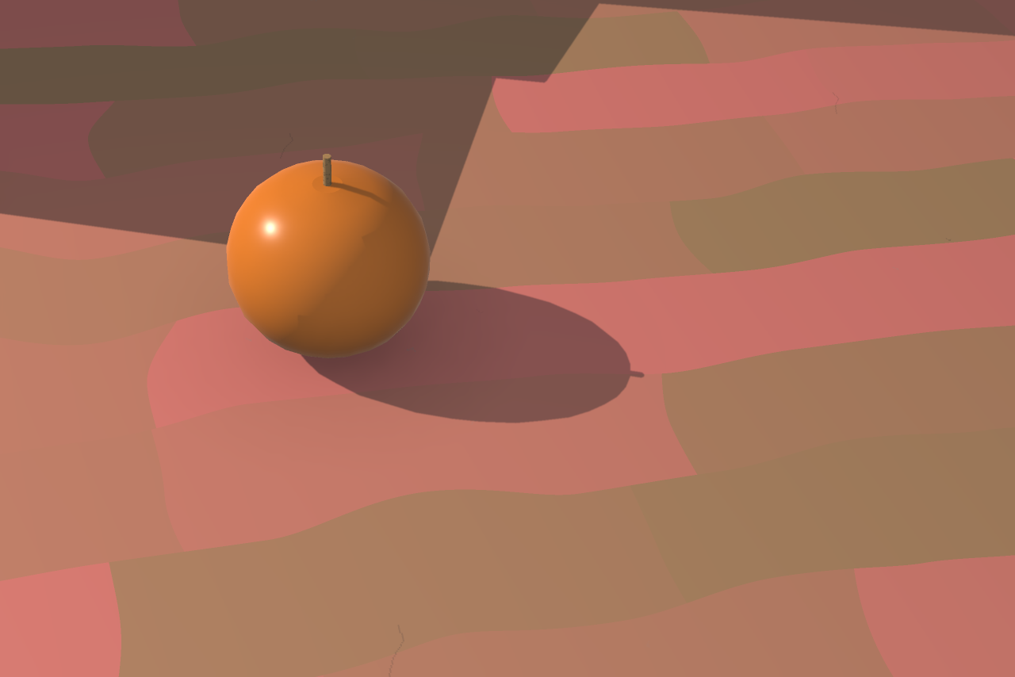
Relative to the camera, point [966, 565] sits at a depth of 0.38m.
Relative to the camera, point [75, 24] sits at a depth of 0.56m.
Relative to the camera, point [281, 337] sits at a depth of 0.40m.
